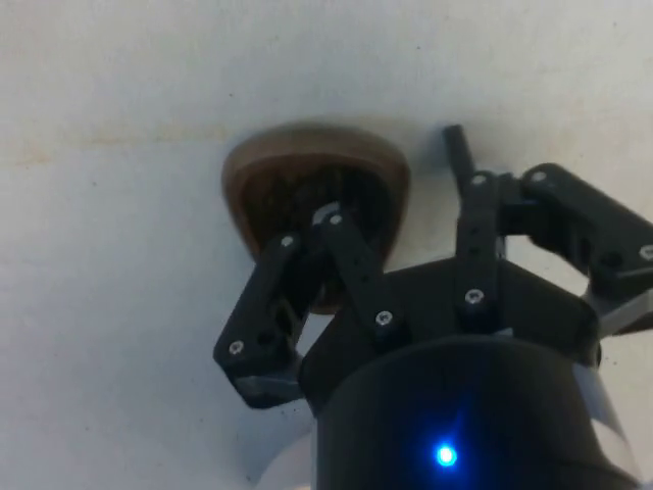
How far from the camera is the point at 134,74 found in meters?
0.25

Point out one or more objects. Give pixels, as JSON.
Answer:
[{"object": "cup", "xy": [271, 168]}]

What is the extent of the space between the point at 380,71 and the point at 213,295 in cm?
14.2

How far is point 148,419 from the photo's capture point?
381 mm

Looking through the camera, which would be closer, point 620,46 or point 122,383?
point 620,46

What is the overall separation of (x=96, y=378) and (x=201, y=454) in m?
0.09

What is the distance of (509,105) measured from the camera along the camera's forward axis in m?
0.24

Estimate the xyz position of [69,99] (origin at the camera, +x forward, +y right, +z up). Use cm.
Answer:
(25.6, -10.6, 6.4)

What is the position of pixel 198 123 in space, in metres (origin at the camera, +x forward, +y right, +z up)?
(0.257, -0.054, 0.055)

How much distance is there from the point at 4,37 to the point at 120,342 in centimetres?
16.6

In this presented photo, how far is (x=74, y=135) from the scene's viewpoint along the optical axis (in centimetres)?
26.6

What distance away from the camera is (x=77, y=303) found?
327mm

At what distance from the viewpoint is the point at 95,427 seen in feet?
1.28

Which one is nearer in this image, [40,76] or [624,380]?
[40,76]

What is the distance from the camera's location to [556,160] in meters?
0.25

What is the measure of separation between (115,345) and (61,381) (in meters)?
0.05

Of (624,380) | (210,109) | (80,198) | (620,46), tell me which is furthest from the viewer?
(624,380)

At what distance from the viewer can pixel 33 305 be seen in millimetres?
330
